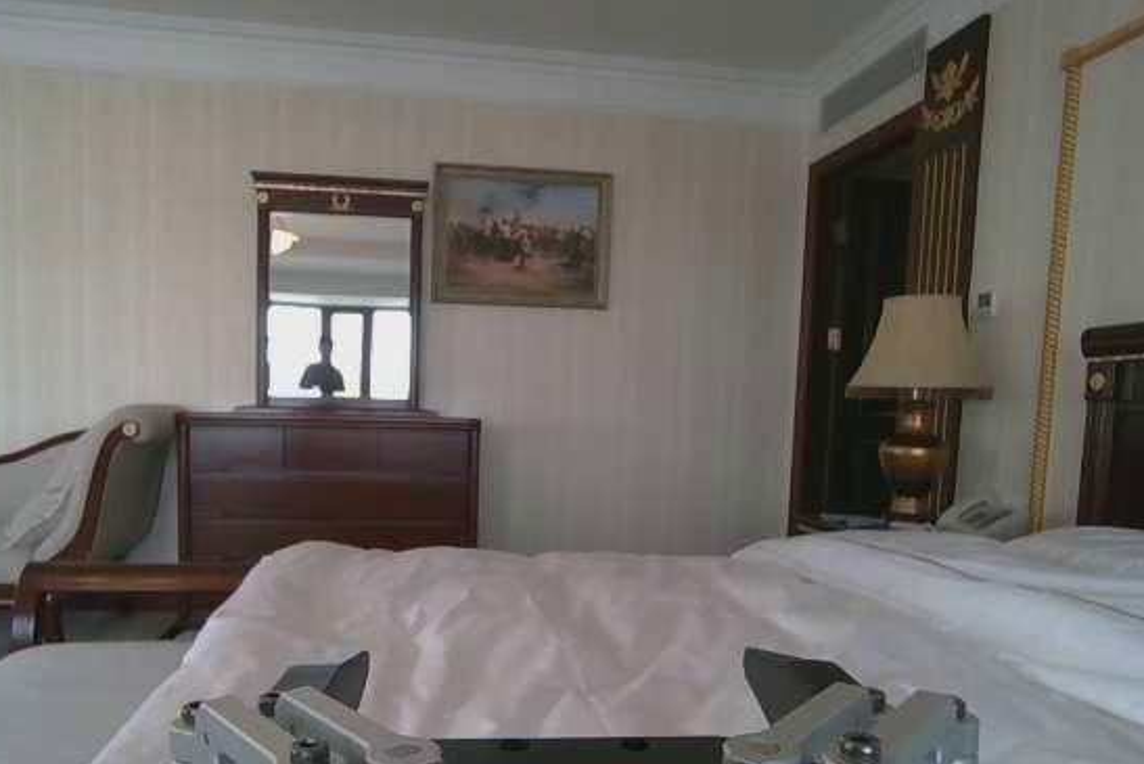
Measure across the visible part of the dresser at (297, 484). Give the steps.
Physical size ≈ 113.8 cm
Endpoints: (178, 488), (477, 479)
Size in pixels = √((477 − 178)² + (488 − 479)²) = 299 px
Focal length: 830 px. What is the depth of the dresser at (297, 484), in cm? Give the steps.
Depth = focal length × physical size ÷ size in pixels = 830 × 113.8 ÷ 299 = 315.9 cm
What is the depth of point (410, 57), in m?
3.559
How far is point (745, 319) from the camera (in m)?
3.912
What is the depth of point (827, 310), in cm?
379.8
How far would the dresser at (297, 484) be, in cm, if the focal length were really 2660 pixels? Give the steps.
Depth = focal length × physical size ÷ size in pixels = 2660 × 113.8 ÷ 299 = 1012.4 cm
